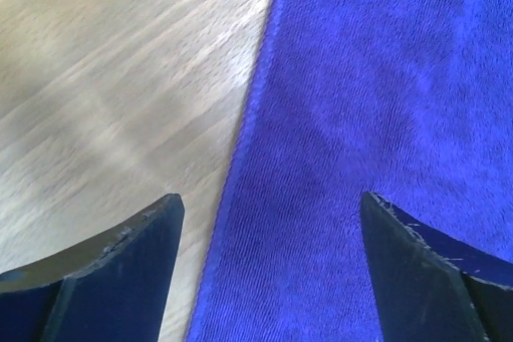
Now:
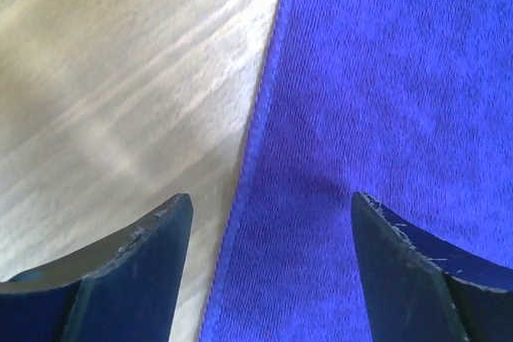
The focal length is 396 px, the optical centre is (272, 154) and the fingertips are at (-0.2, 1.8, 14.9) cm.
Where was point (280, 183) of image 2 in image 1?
[279, 134]
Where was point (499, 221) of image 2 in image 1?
[487, 179]
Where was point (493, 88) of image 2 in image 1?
[485, 50]
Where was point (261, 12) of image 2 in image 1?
out of view
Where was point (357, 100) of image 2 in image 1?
[355, 58]
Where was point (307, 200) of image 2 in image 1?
[304, 151]
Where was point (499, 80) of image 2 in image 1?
[491, 42]
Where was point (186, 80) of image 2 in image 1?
[192, 35]
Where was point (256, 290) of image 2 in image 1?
[254, 239]
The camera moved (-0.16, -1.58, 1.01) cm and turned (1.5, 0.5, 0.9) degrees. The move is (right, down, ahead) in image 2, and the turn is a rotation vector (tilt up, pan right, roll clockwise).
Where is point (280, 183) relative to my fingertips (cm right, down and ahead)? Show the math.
In image 1: (279, 134)
Lens distortion: small
With the camera's turn undone = (279, 134) rotated by (-1.5, -0.5, -0.9) degrees = (275, 144)
Parallax in y = 144 - 183 = -39 px
Pixels from centre = 144 - 154 = -10 px
Depth = (focal length * move down - pixels from centre * move ahead) / parallax = (396 * (-1.58) - (-10) * 1.01) / (-39) = (-625.68 - (-10.1)) / (-39) = -615.58 / (-39) = 15.8 cm
Right of the camera = (x - centre x) * depth / focal length = (280 - 272) * 15.8 / 396 = 0.3 cm
Down from the camera = (y - centre y) * depth / focal length = (183 - 154) * 15.8 / 396 = 1.2 cm
Offset = (right, down, depth) - fingertips = (0.3, 1.2, 15.8) - (-0.2, 1.8, 14.9) = (0.5, -0.6, 0.9) cm
Between the fingers? maybe
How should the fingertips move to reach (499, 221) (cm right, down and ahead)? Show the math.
In image 1: (487, 179)
Lens distortion: small
With the camera's turn undone = (487, 179) rotated by (-1.5, -0.5, -0.9) degrees = (483, 186)
Parallax in y = 186 - 221 = -35 px
Pixels from centre = 186 - 154 = 32 px
Depth = (focal length * move down - pixels from centre * move ahead) / parallax = (396 * (-1.58) - 32 * 1.01) / (-35) = (-625.68 - 32.32) / (-35) = -658 / (-35) = 18.8 cm
Right of the camera = (x - centre x) * depth / focal length = (499 - 272) * 18.8 / 396 = 10.8 cm
Down from the camera = (y - centre y) * depth / focal length = (221 - 154) * 18.8 / 396 = 3.2 cm
Offset = (right, down, depth) - fingertips = (10.8, 3.2, 18.8) - (-0.2, 1.8, 14.9) = (11.0, 1.4, 3.9) cm
Between the fingers? no
